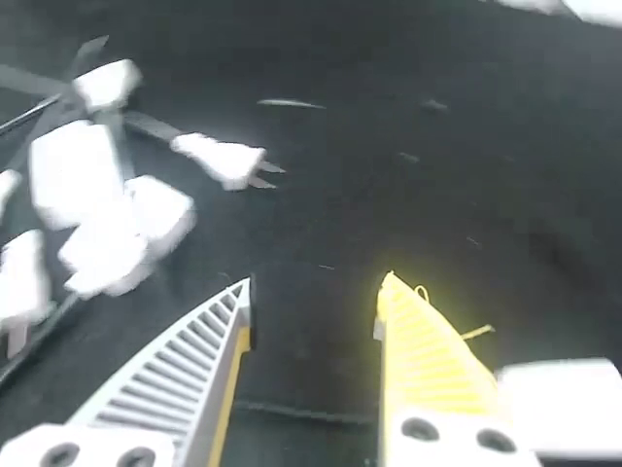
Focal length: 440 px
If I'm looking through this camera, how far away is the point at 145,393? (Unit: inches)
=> Roughly 3.2 in.
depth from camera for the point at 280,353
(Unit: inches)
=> Roughly 7.3 in.
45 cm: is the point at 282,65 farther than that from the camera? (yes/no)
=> No.
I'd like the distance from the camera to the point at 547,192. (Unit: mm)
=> Roughly 272 mm.
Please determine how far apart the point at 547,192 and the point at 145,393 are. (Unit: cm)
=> Roughly 26.7 cm.
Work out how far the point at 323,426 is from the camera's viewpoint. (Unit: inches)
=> Roughly 6.8 in.
